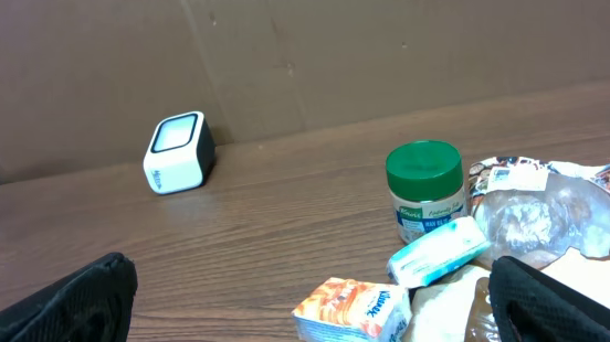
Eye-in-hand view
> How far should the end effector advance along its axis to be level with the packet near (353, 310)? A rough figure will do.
10 cm
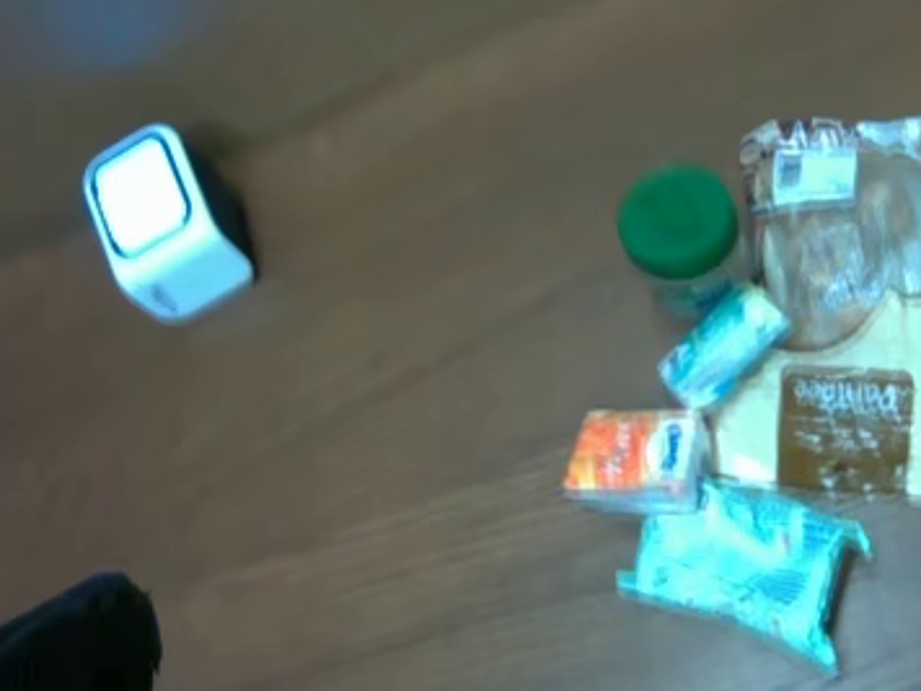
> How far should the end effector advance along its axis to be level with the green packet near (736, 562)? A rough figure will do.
27 cm
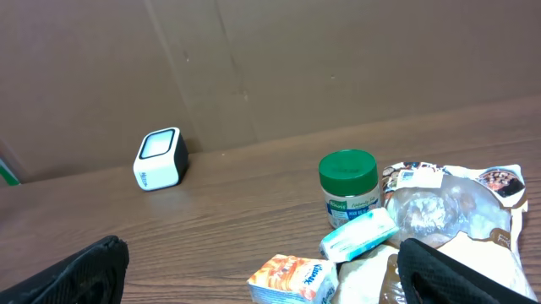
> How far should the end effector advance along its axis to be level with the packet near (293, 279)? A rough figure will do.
10 cm
